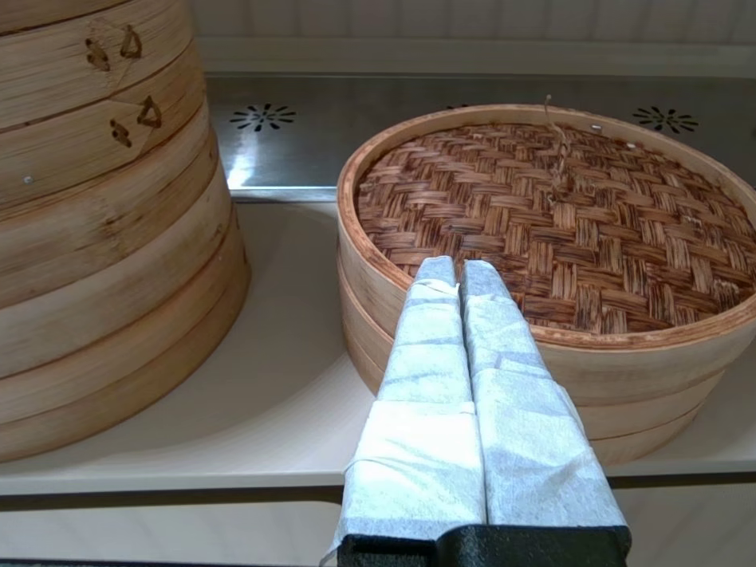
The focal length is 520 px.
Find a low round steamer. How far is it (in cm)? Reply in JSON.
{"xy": [618, 369], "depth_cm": 24.0}
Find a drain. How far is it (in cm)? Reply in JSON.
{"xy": [256, 116], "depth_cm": 60.0}
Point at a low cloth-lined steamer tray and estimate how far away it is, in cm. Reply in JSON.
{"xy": [628, 236], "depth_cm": 29.2}
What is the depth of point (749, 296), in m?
0.27
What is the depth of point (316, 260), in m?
0.44
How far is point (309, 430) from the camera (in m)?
0.33
